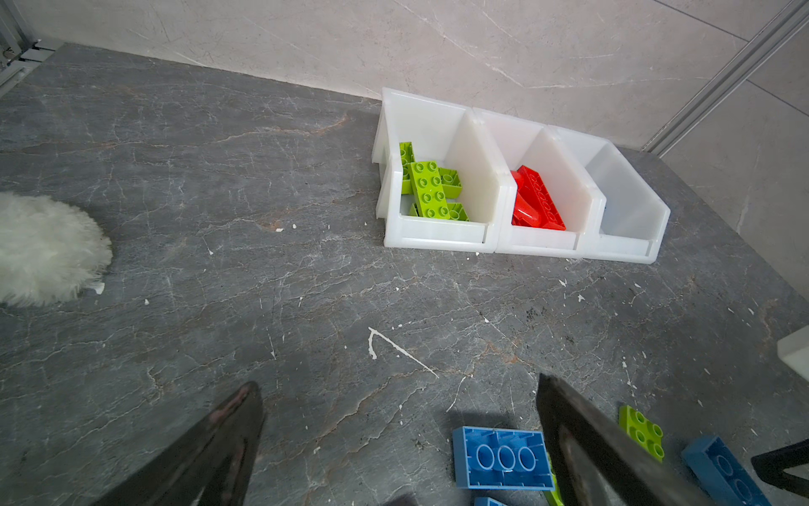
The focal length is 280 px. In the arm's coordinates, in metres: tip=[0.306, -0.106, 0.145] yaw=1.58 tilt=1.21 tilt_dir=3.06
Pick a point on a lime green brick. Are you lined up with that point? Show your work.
Lime green brick: at (644, 431)
Where the gripper would land if lowered vertically: (353, 460)
Gap right in the picture ~ 0.250 m
Gap up in the picture ~ 0.023 m
Picture right, in the arm's axes = (cos(yaw), sin(yaw)) = (cos(1.58), sin(1.58)) = (-0.009, 1.000)
Picture up, in the arm's axes = (-sin(yaw), cos(yaw)) = (-1.000, -0.009)
Move = gap right * picture right + gap up * picture up = 0.250 * (-0.009, 1.000) + 0.023 * (-1.000, -0.009) = (-0.025, 0.250) m
New position = tip + move = (0.306, -0.106) + (-0.025, 0.250) = (0.281, 0.144) m
Length of the move = sqrt((-0.025)**2 + 0.250**2) = 0.251 m
Lined up (within 0.02 m)? 0.251 >= 0.02, so no
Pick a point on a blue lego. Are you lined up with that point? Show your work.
Blue lego: at (726, 480)
Where the gripper would land if lowered vertically: (353, 460)
Gap right in the picture ~ 0.301 m
Gap up in the picture ~ -0.009 m
Picture right, in the arm's axes = (cos(yaw), sin(yaw)) = (cos(1.58), sin(1.58)) = (-0.009, 1.000)
Picture up, in the arm's axes = (-sin(yaw), cos(yaw)) = (-1.000, -0.009)
Move = gap right * picture right + gap up * picture up = 0.301 * (-0.009, 1.000) + (-0.009) * (-1.000, -0.009) = (0.006, 0.301) m
New position = tip + move = (0.306, -0.106) + (0.006, 0.301) = (0.312, 0.195) m
Length of the move = sqrt(0.006**2 + 0.301**2) = 0.301 m
Lined up (within 0.02 m)? 0.301 >= 0.02, so no
